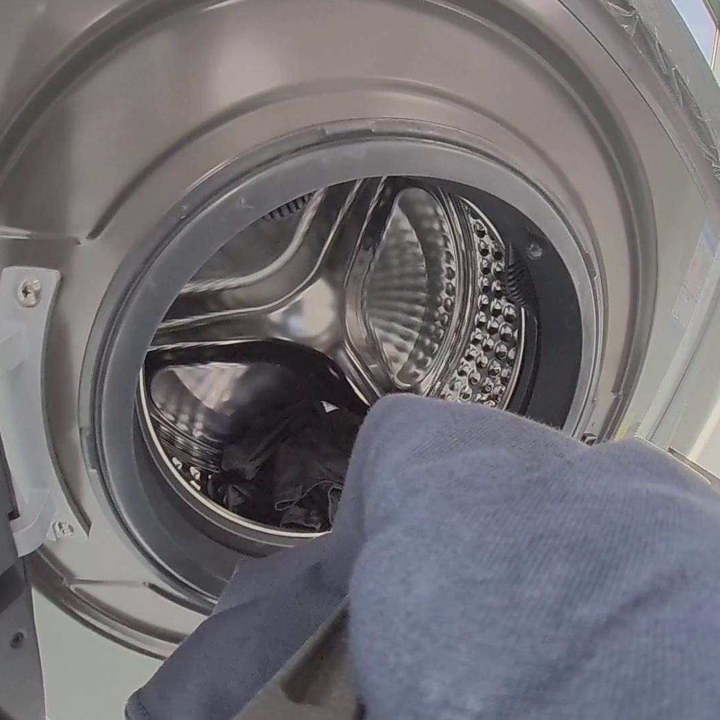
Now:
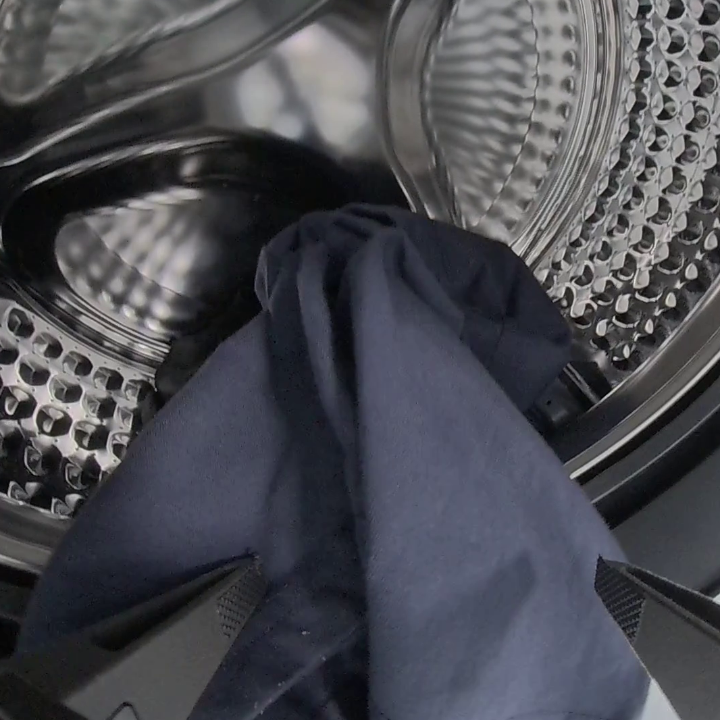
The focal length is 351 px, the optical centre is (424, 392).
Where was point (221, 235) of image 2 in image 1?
[251, 385]
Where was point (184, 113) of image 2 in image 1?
[238, 324]
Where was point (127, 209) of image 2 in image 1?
[196, 368]
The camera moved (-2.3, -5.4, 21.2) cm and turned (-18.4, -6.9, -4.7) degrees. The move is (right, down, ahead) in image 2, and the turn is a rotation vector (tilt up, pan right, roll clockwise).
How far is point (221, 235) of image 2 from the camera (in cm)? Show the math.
In image 1: (251, 385)
Lens distortion: too large to triangulate
Estimated depth ≈ 21.4 cm
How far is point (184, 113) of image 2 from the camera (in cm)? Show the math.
In image 1: (238, 324)
Lens distortion: too large to triangulate
Estimated depth ≈ 14.3 cm
